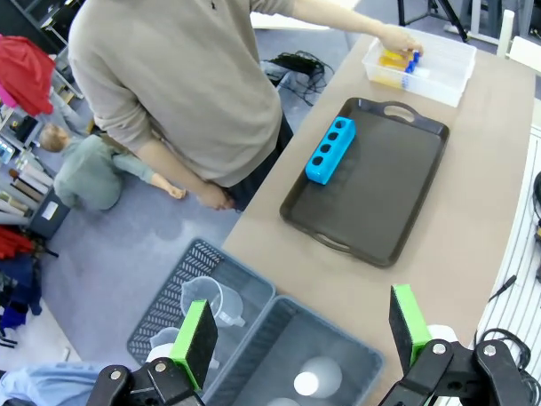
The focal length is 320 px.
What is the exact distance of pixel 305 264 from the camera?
694 mm

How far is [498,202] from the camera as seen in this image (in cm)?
60.0

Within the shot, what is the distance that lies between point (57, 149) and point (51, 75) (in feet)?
2.611

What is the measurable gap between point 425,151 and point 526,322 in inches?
19.79

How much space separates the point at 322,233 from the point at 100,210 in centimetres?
226.2

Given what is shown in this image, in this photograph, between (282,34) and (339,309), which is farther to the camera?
(282,34)

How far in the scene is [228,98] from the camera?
749 millimetres

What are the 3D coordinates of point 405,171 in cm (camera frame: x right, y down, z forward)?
(31.3, -7.3, 70.4)

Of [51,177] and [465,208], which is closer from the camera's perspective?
[465,208]

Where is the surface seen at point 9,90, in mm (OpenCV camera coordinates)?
(-1927, -849, 1713)

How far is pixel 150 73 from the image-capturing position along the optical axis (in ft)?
1.977

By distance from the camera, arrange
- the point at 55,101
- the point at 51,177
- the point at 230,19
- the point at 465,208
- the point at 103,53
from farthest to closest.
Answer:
the point at 51,177, the point at 55,101, the point at 230,19, the point at 465,208, the point at 103,53

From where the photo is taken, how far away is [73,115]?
2492 mm

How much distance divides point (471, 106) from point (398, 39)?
26.7 centimetres

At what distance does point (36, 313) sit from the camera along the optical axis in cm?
217.8

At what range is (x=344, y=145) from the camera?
757mm

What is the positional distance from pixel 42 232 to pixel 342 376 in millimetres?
2892

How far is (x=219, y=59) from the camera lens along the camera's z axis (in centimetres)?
68.5

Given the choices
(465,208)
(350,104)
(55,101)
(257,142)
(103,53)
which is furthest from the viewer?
(55,101)

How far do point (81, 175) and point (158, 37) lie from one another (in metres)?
1.787

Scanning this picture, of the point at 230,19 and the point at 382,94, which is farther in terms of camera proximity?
the point at 382,94

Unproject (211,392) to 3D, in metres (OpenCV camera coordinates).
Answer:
(-0.105, 0.336, 0.500)

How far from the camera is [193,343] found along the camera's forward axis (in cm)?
10.6
